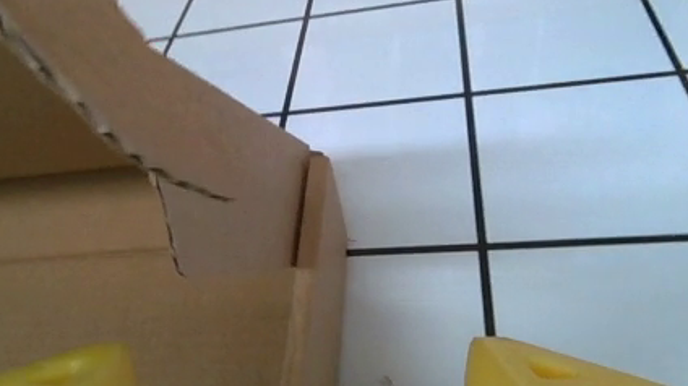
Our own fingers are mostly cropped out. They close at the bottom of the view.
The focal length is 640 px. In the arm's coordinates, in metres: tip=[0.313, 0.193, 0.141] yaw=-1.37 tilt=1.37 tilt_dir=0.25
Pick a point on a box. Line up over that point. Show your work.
Box: pixel (5, 188)
Going straight down, the gripper lands: below the picture
Error right in the picture: about -0.154 m
Error up in the picture: about 0.162 m
Picture right, in the arm's axes = (cos(yaw), sin(yaw)) = (cos(-1.37), sin(-1.37)) = (0.199, -0.980)
Picture up, in the arm's axes = (-sin(yaw), cos(yaw)) = (0.980, 0.199)
Move = error right * picture right + error up * picture up = -0.154 * (0.199, -0.980) + 0.162 * (0.980, 0.199) = (0.128, 0.183) m
New position = tip + move = (0.313, 0.193) + (0.128, 0.183) = (0.441, 0.376) m
Distance to move = sqrt(0.128^2 + 0.183^2) = 0.223 m
Lined up already (within 0.02 m)? 0.223 >= 0.02, so no
